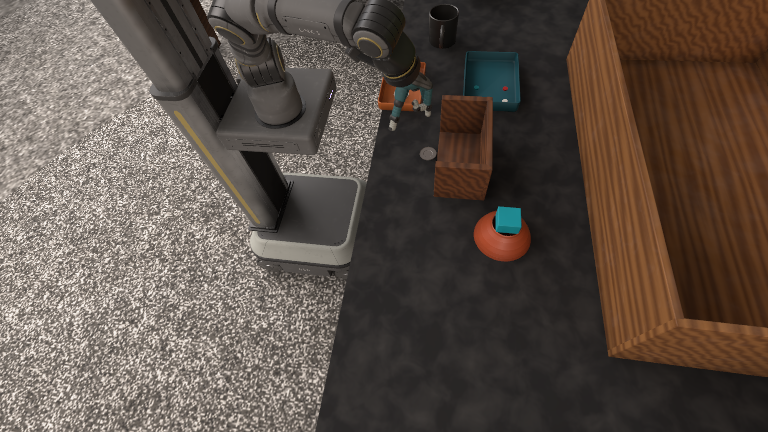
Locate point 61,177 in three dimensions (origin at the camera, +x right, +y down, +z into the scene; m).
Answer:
(-1.797, -0.214, 2.107)

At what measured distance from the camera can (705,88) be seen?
3.294 ft

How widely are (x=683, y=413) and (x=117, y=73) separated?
3262mm

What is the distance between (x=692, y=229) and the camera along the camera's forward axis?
0.805 m

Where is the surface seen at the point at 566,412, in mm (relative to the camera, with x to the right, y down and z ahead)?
(321, 345, 664)

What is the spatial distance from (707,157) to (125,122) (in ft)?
9.038

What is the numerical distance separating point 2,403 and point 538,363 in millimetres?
2037

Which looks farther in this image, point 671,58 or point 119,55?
point 119,55

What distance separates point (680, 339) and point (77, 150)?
111.24 inches

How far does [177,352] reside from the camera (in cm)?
155.6

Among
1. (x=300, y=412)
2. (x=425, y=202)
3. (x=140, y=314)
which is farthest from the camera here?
(x=140, y=314)

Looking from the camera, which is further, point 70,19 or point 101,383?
point 70,19

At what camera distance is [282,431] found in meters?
1.378

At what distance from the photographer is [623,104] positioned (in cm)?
73.0

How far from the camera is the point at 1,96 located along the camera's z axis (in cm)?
252.4

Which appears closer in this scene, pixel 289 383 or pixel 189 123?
pixel 189 123

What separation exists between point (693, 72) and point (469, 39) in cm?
62.4

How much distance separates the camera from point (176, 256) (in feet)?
5.868

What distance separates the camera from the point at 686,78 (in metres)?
1.028

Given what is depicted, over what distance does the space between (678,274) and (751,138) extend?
45.0cm

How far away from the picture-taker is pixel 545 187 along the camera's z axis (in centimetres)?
90.3

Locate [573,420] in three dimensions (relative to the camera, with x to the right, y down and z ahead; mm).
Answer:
(329, 355, 657)

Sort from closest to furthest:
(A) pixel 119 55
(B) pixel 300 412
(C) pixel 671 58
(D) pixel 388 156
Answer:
(D) pixel 388 156, (C) pixel 671 58, (B) pixel 300 412, (A) pixel 119 55
